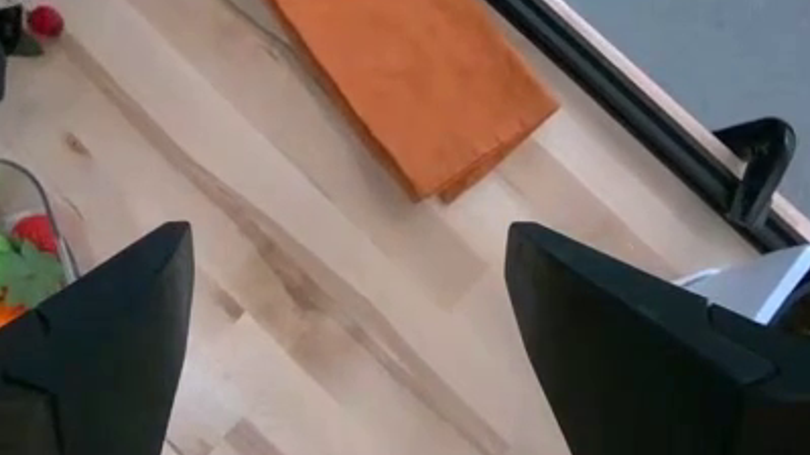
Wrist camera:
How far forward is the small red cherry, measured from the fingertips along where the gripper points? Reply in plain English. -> Approximately 0.345 m.
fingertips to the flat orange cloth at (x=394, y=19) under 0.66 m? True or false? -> true
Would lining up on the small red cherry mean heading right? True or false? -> false
